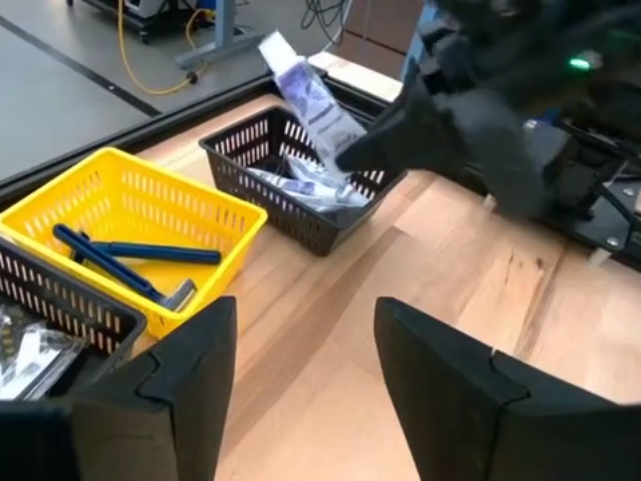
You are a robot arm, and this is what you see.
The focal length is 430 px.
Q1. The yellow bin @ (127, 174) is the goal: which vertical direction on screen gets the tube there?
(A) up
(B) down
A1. B

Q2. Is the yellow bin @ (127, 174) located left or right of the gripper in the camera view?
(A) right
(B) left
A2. B

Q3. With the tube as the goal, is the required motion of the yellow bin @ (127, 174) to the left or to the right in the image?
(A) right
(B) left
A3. A

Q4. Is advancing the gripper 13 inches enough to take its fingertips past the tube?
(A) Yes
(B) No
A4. A

